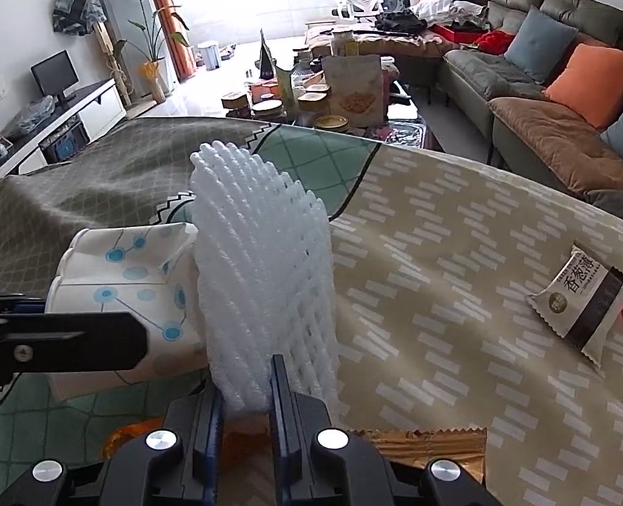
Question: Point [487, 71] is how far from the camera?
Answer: 146 cm

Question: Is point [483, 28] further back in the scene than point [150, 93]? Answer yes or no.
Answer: No

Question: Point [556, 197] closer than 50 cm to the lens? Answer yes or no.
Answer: Yes

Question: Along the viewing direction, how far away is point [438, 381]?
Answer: 14 cm

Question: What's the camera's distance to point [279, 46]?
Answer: 377 cm

